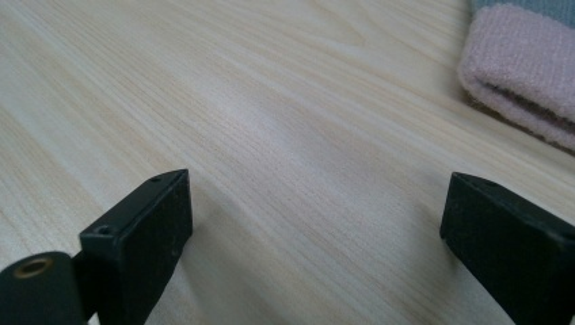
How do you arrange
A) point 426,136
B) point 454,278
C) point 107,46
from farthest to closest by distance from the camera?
1. point 107,46
2. point 426,136
3. point 454,278

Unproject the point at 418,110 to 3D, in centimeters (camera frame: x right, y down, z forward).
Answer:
(5.6, -2.2, 12.4)

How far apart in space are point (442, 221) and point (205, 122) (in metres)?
0.10

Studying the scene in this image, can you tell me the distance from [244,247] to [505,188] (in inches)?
2.99

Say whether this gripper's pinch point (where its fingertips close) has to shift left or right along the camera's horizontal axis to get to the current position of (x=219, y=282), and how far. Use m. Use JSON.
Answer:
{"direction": "left", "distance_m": 0.030}

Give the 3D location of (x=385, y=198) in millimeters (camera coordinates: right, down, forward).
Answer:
(35, 13, 105)

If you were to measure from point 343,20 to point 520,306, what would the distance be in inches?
5.48

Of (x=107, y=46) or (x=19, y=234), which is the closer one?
(x=19, y=234)

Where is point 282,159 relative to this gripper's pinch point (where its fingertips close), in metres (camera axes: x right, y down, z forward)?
(-0.010, -0.008, 0.001)

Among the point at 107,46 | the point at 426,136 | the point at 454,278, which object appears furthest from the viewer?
the point at 107,46

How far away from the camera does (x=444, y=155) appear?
11.4cm

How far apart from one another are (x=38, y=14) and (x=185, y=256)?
16.0 centimetres

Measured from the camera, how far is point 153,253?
0.210 ft

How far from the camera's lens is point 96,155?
0.12 meters

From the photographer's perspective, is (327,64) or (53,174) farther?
(327,64)

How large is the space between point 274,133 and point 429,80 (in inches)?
2.95

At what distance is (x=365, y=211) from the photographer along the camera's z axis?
103 millimetres

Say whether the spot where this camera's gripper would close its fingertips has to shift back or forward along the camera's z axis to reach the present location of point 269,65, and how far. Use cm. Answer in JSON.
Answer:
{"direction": "forward", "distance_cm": 2.4}

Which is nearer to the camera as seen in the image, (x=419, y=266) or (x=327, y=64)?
(x=419, y=266)

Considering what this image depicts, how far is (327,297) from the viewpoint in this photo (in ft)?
0.30

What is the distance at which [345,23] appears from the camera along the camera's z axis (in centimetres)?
15.2

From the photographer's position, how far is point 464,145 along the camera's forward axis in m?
0.12

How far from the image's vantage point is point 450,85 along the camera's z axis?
13.1 cm

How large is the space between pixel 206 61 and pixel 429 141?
104 millimetres

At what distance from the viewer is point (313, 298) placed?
9.0 centimetres

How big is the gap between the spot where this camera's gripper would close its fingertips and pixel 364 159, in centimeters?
2.2

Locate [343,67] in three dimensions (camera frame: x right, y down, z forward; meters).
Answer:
(0.026, -0.044, 0.136)
